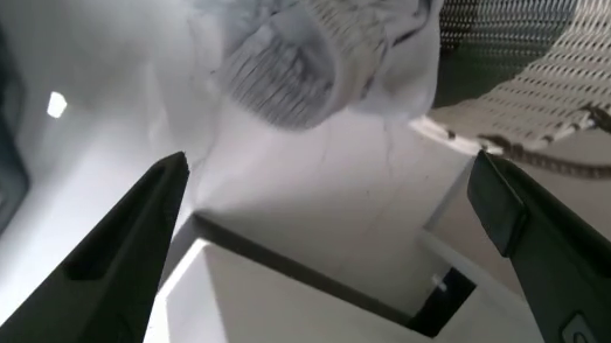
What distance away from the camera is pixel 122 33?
0.60 meters

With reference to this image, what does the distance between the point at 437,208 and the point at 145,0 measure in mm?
820

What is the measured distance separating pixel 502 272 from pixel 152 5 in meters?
0.87

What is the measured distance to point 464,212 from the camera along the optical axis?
37.26 inches

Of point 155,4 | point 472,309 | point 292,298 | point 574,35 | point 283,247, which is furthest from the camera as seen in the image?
point 472,309

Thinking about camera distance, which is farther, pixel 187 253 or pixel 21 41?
pixel 187 253

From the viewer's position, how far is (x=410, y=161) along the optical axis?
3.019ft

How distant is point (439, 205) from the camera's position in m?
1.00

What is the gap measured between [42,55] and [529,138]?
664 millimetres

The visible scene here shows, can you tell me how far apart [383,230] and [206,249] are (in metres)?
0.49

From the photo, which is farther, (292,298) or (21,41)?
(292,298)

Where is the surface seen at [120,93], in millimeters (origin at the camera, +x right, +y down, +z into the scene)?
(-310, -130, 630)

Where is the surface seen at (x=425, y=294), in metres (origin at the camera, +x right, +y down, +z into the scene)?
(0.361, 0.372, 1.139)

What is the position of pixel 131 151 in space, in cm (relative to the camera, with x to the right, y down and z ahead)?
(-31.2, -3.6, 67.2)

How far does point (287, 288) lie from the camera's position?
73.8 centimetres

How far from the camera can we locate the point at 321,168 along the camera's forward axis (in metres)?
0.83

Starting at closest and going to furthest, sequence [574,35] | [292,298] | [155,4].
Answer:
1. [574,35]
2. [155,4]
3. [292,298]

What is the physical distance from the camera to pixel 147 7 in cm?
59.7

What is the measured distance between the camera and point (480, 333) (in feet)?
3.22

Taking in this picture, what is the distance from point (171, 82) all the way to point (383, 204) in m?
0.56

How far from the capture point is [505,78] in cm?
51.4

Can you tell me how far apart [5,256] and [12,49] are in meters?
0.37
